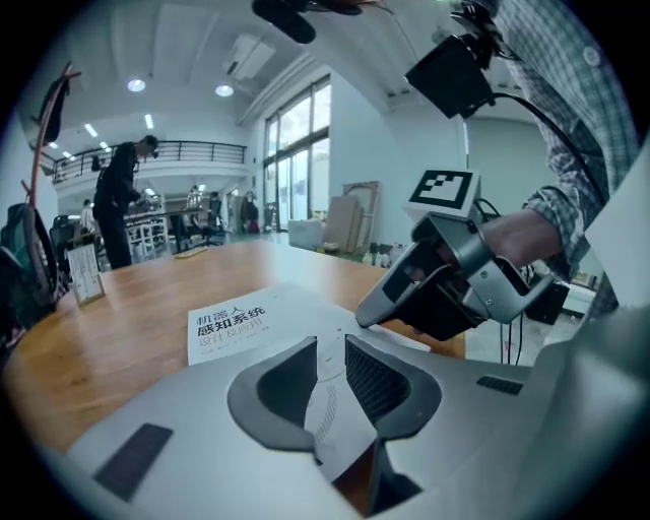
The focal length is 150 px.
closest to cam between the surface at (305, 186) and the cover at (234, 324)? the cover at (234, 324)
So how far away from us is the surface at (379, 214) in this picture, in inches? 94 inches
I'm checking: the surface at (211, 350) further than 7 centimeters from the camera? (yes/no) yes
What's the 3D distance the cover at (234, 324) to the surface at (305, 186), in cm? 405 centimeters
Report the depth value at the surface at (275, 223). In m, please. 4.56 meters
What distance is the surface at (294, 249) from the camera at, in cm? 64 centimeters
